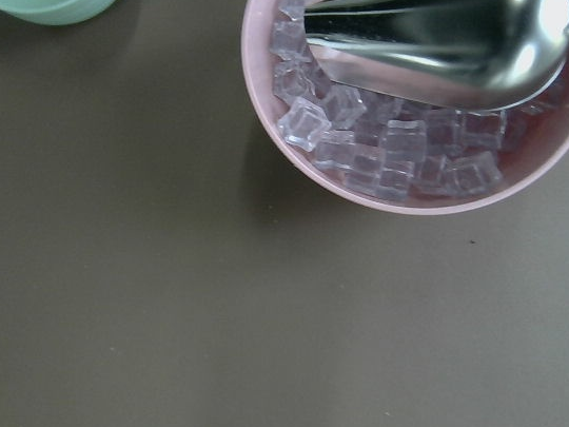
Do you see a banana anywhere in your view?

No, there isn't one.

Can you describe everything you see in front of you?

I see a pink bowl holding clear, ice-like cubes, with a shiny metal scoop-like object resting over it. Part of a pale green, rounded container shows at the top left. Both are on a plain, dull brownish-grey surface.

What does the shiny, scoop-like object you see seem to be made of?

Metal

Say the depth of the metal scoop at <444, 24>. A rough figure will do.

26 centimeters.

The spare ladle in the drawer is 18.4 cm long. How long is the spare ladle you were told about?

18.4 cm

